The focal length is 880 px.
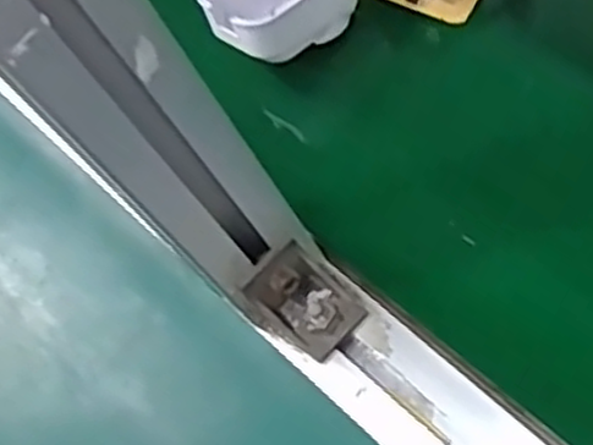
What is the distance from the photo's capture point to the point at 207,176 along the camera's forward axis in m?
0.31

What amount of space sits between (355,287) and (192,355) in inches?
2.78

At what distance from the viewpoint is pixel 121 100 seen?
0.28m

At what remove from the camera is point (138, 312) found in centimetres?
39.9

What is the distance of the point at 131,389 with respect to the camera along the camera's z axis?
1.246 feet

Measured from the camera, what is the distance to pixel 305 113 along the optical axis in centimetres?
48.5

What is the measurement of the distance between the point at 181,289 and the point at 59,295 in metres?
0.06

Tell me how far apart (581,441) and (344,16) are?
0.26 metres

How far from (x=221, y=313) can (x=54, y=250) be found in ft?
0.31

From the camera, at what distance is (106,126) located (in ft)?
0.92

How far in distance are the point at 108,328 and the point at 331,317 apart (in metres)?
0.10

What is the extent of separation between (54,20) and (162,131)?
0.184ft

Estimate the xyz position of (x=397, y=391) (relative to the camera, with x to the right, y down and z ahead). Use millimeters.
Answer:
(39, 66, 341)

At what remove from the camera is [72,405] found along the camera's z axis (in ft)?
1.28

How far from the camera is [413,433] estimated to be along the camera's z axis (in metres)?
0.33

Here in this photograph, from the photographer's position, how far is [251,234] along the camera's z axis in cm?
33.8

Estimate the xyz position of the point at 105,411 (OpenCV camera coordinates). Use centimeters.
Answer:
(-7.3, 7.7, 38.0)

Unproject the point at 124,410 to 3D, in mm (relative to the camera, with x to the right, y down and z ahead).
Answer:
(-66, 76, 377)
